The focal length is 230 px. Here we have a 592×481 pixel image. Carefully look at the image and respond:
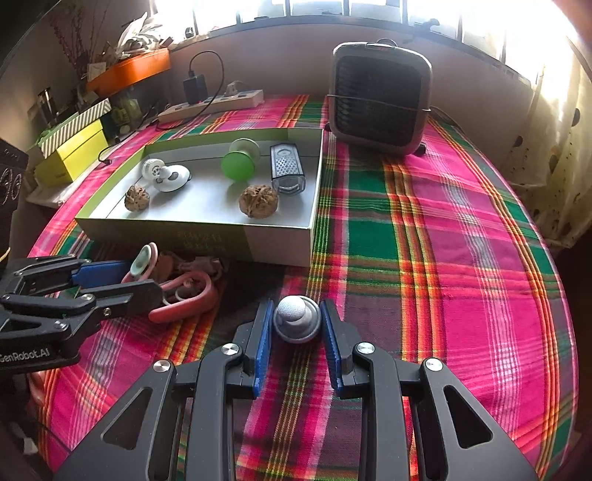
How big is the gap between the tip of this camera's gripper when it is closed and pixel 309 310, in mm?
27

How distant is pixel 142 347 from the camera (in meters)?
0.113

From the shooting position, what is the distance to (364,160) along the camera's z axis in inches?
9.01

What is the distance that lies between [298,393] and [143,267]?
11.7 centimetres

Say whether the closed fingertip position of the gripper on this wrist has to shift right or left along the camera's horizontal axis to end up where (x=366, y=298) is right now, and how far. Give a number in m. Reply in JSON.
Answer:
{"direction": "right", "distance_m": 0.043}

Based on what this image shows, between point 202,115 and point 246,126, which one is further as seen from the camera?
point 202,115

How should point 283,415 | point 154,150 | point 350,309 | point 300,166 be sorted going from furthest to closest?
point 154,150, point 300,166, point 350,309, point 283,415

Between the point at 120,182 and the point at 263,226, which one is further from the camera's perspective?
the point at 120,182

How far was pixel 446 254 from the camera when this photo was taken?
146 mm

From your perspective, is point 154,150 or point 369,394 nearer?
point 369,394

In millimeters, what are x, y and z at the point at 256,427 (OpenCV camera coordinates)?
(-19, 89, 87)

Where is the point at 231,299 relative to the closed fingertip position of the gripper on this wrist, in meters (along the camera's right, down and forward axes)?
(-0.040, -0.005, 0.006)

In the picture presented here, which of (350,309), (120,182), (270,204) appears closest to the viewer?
(350,309)

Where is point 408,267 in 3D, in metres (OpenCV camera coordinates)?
(0.078, 0.013, 0.142)

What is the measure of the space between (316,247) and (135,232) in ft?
0.449

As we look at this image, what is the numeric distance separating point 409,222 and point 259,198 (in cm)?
12.0

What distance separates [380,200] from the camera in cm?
18.4

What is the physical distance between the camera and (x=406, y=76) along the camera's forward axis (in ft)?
0.521

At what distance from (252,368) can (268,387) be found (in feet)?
0.136

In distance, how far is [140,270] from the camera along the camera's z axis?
12.0cm

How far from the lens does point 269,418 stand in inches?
3.54

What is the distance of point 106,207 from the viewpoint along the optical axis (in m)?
0.193

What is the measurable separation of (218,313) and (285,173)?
114mm

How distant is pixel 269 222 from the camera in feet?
0.563

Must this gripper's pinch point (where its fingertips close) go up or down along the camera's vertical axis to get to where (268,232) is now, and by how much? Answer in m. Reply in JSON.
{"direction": "up", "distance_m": 0.045}

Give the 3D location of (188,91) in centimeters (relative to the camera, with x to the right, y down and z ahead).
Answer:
(-23.7, -35.0, 37.9)

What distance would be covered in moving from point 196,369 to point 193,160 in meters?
0.254
